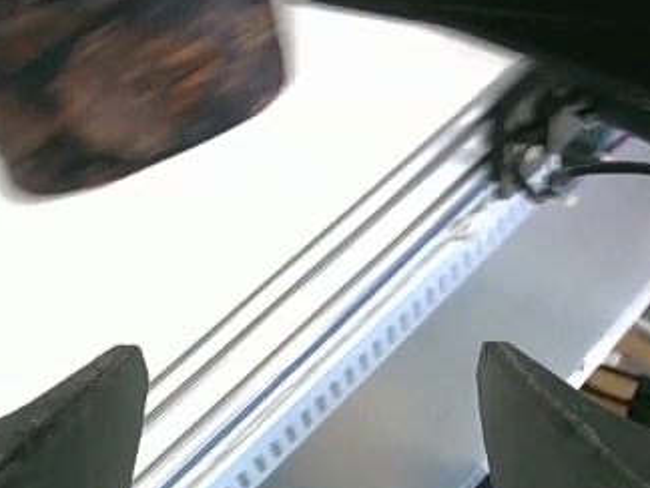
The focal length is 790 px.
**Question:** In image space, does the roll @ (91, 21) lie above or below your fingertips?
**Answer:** above

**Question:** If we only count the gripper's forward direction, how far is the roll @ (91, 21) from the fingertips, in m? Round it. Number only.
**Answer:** 0.05

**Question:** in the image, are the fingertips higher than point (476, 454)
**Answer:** yes

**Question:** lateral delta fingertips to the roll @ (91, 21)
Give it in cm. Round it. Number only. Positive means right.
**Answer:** -4

